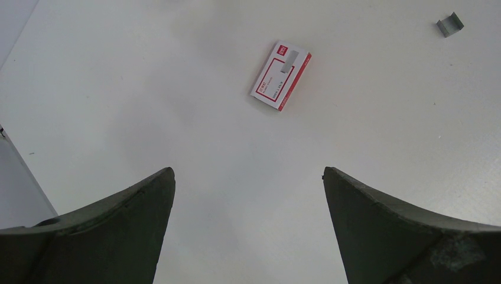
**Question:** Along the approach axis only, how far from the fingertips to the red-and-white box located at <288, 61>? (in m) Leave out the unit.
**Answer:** 0.165

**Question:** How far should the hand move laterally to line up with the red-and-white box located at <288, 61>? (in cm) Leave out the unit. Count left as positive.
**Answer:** -4.2

